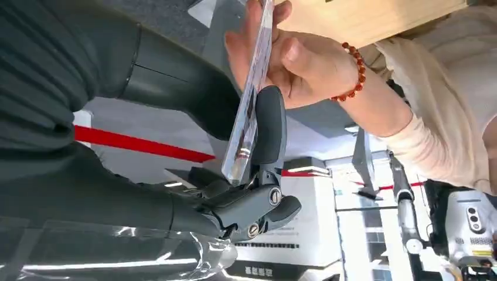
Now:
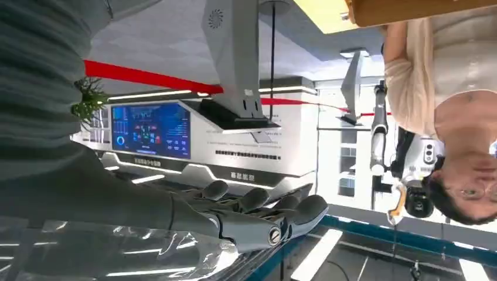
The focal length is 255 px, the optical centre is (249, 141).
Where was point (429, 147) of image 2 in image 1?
[472, 211]
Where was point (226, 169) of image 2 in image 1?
[239, 263]
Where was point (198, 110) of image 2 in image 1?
[186, 179]
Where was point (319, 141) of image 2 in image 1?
[340, 226]
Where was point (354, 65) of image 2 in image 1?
[362, 138]
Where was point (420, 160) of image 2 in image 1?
[466, 229]
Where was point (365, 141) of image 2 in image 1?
[391, 221]
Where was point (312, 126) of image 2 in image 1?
[329, 207]
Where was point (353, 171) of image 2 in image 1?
[386, 259]
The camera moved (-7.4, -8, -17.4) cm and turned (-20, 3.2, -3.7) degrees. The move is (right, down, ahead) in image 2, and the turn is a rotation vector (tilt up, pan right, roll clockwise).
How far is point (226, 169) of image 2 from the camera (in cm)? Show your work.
In image 1: (239, 263)
Lens distortion: small
Corrected for the turn = (239, 263) rotated by (20, -3.2, 3.7) degrees = (222, 165)
Parallax in x = 222 - 226 = -4 px, too small to triangulate
Estimated depth ~ 594.6 cm
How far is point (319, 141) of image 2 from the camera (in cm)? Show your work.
In image 1: (340, 226)
Lens distortion: small
Corrected for the turn = (340, 226) rotated by (20, -3.2, 3.7) degrees = (317, 138)
Parallax in y = 138 - 141 = -3 px, too small to triangulate
Estimated depth ~ 540.5 cm
